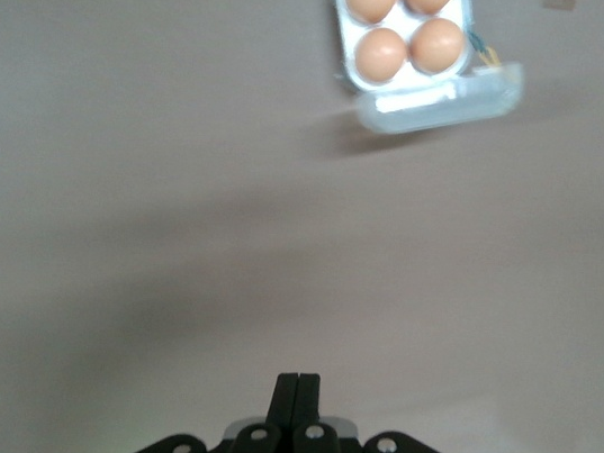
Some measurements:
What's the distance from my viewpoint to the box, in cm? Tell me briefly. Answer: 34 cm or so.
